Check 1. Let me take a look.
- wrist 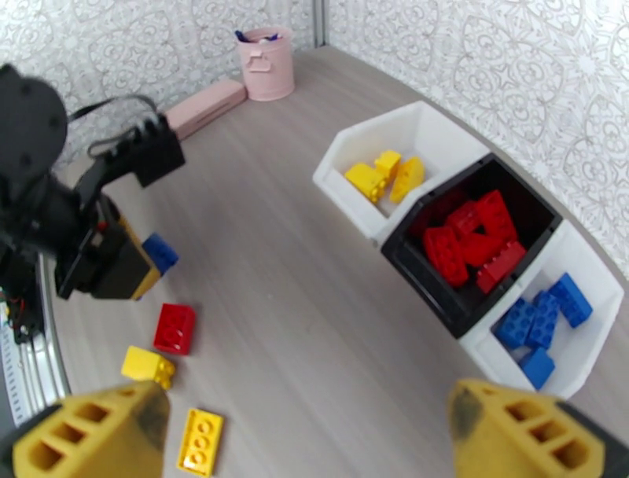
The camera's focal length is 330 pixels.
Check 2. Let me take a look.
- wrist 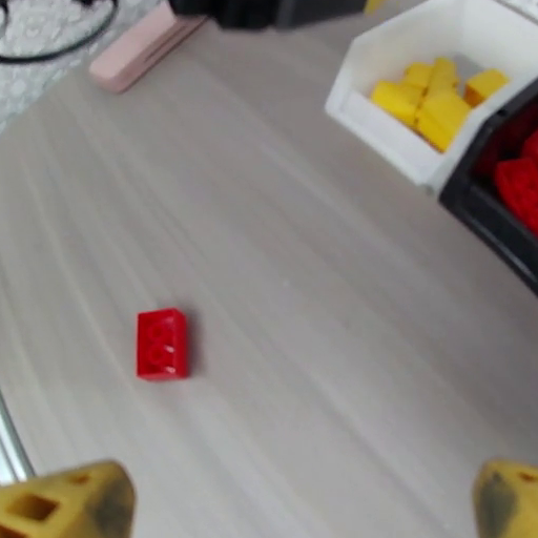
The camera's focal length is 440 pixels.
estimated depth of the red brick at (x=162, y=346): 29.4cm
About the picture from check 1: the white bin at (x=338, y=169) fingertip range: 32.4cm
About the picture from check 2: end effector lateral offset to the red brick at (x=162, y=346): 10.4cm to the left
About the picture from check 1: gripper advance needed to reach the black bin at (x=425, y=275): 19.0cm
